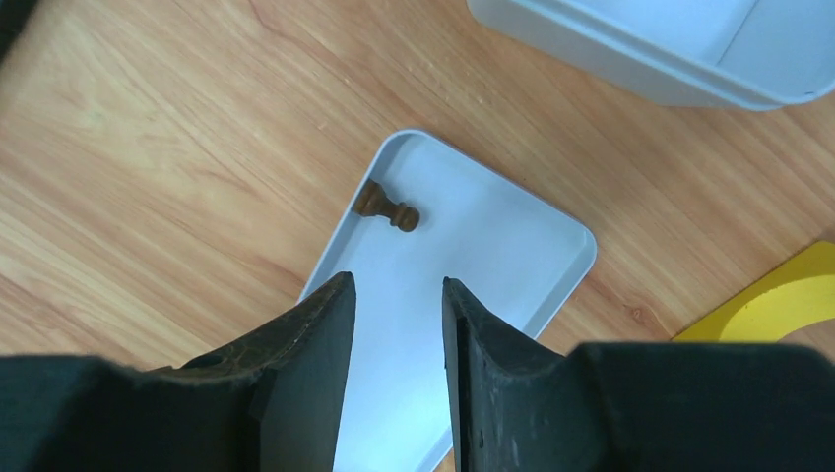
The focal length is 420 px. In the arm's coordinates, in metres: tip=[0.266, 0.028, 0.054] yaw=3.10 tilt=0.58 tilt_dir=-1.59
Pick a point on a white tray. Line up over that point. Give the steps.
White tray: at (494, 240)
Where the gripper would land: (402, 246)
Error right in the image ≈ 0.041 m
Error up in the image ≈ 0.003 m
Image right, in the arm's axes = (cos(yaw), sin(yaw)) = (cos(3.10), sin(3.10)) = (-0.999, 0.042)
Image up, in the arm's axes = (-sin(yaw), cos(yaw)) = (-0.042, -0.999)
Move = error right × image right + error up × image up = 0.041 × (-0.999, 0.042) + 0.003 × (-0.042, -0.999) = (-0.041, -0.001) m
New position = tip + move = (0.266, 0.028) + (-0.041, -0.001) = (0.225, 0.027) m
Length of the move = √((-0.041)² + (-0.001)²) = 0.041 m
Lined up to begin with (within 0.02 m)? 0.041 ≥ 0.02, so no
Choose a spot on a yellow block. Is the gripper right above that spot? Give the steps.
Yellow block: at (787, 302)
Where the gripper would land: (402, 246)
Error right in the image ≈ 0.163 m
Error up in the image ≈ -0.021 m
Image right, in the arm's axes = (cos(yaw), sin(yaw)) = (cos(3.10), sin(3.10)) = (-0.999, 0.042)
Image up, in the arm's axes = (-sin(yaw), cos(yaw)) = (-0.042, -0.999)
Move = error right × image right + error up × image up = 0.163 × (-0.999, 0.042) + (-0.021) × (-0.042, -0.999) = (-0.162, 0.028) m
New position = tip + move = (0.266, 0.028) + (-0.162, 0.028) = (0.104, 0.056) m
Length of the move = √((-0.162)² + 0.028²) = 0.164 m
Lined up (within 0.02 m)? 0.164 ≥ 0.02, so no
